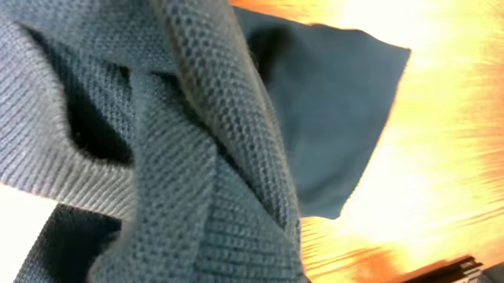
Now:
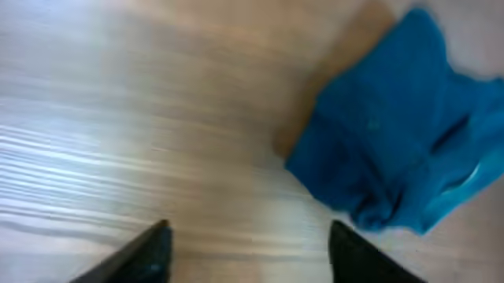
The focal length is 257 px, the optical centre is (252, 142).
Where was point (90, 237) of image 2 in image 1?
out of view
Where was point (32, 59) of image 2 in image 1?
out of view
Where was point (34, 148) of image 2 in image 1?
out of view
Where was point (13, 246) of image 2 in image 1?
out of view
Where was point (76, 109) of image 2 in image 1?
out of view
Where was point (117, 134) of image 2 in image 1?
out of view
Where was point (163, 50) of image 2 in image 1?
out of view
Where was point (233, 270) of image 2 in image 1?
out of view
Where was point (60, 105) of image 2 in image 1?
out of view
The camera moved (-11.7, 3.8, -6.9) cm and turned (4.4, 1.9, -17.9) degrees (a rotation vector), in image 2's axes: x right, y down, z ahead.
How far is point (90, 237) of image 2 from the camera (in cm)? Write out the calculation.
In image 1: out of view, so can't triangulate
Estimated depth: about 28.8 cm
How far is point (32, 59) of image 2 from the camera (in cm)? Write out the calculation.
In image 1: out of view, so can't triangulate
Estimated depth: about 21.2 cm
